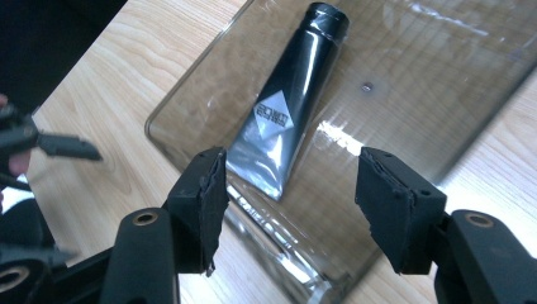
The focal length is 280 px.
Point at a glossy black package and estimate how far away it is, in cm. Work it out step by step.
Pixel: (264, 148)
Edge pixels: (264, 87), (314, 107)
Span in the image = sqrt((314 - 264)^2 + (107 - 87)^2) = 54 px
True span: about 4.1 cm
Depth = focal length * true span / span in the image = 280 * 4.1 / 54 = 21.3 cm
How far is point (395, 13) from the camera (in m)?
0.220
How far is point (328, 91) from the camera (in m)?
0.223
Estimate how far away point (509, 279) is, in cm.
4.9
